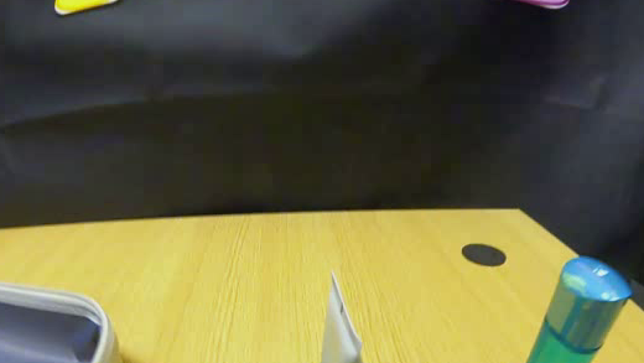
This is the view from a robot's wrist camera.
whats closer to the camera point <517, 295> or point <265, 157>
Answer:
point <517, 295>
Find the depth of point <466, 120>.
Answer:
47.8 centimetres
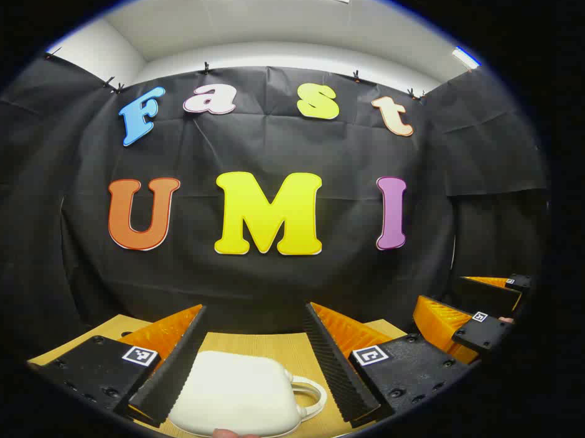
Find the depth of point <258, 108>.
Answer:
63.3 centimetres
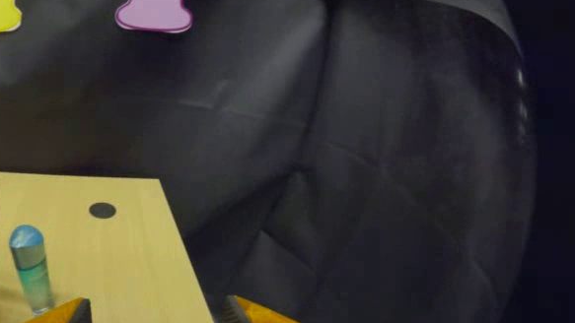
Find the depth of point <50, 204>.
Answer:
52.2 centimetres
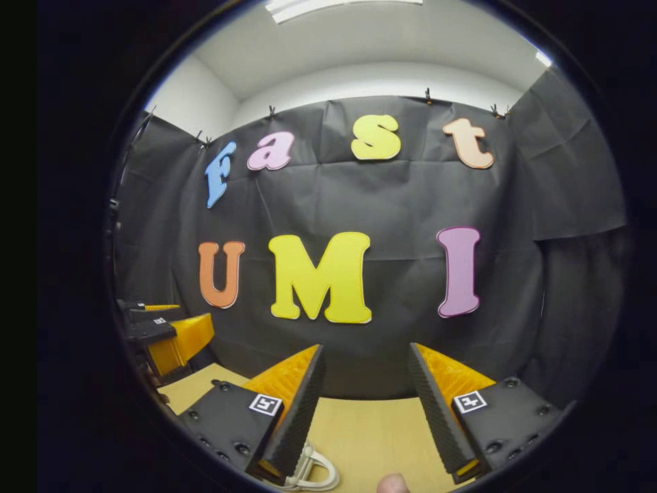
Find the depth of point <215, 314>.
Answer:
85.9 centimetres
